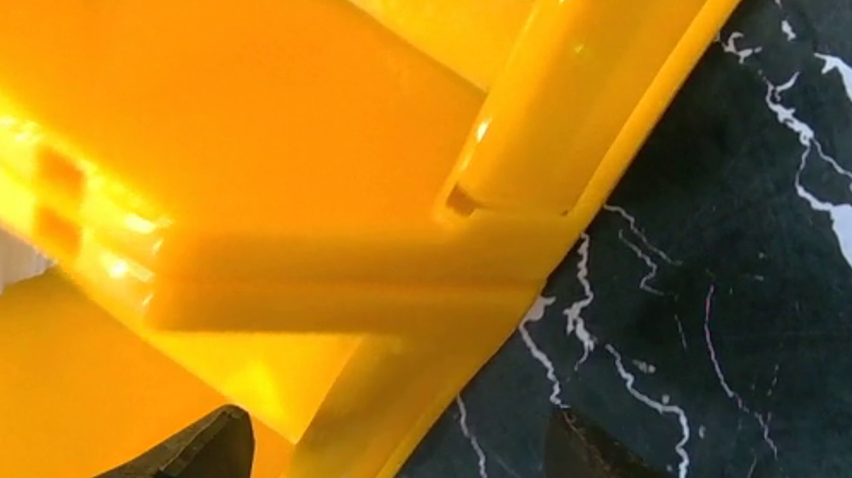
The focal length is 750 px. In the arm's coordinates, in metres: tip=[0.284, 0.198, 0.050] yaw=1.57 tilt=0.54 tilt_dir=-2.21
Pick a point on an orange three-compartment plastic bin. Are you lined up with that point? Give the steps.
Orange three-compartment plastic bin: at (300, 120)
Where the gripper would land: (399, 414)
Gap right in the image ≈ -0.014 m
Gap up in the image ≈ 0.059 m
Image right, in the arm's axes = (cos(yaw), sin(yaw)) = (cos(1.57), sin(1.57)) = (0.001, 1.000)
Image up, in the arm's axes = (-sin(yaw), cos(yaw)) = (-1.000, 0.001)
Move = gap right × image right + gap up × image up = -0.014 × (0.001, 1.000) + 0.059 × (-1.000, 0.001) = (-0.059, -0.014) m
Goal = tip + move = (0.284, 0.198) + (-0.059, -0.014) = (0.225, 0.184) m
Length of the move = √((-0.059)² + (-0.014)²) = 0.061 m
Lined up (within 0.02 m)? 0.061 ≥ 0.02, so no
